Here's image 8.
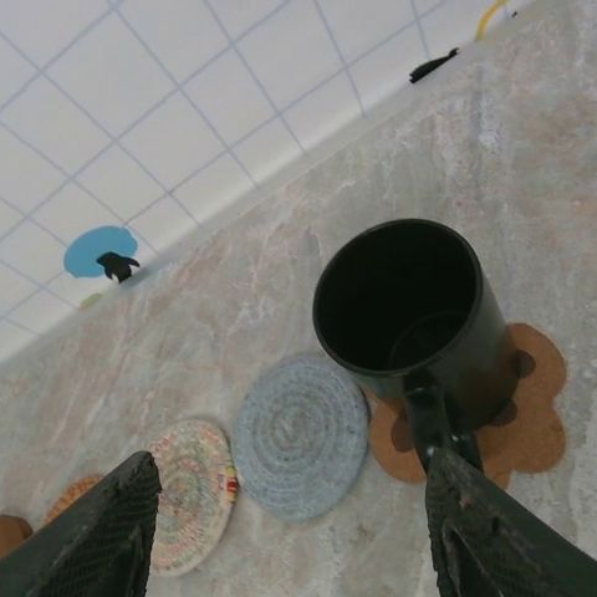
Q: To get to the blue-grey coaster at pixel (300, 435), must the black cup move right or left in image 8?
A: left
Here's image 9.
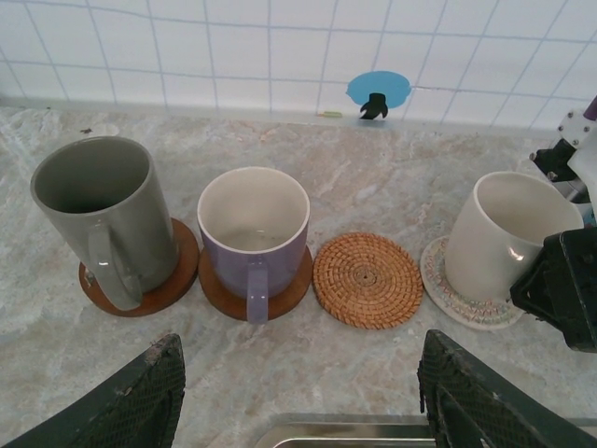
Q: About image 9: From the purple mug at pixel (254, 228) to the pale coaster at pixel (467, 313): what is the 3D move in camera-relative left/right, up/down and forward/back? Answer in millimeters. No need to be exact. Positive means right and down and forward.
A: 199, 77, -22
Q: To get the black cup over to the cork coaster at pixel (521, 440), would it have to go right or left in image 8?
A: right
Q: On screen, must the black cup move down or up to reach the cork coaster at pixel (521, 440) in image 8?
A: down
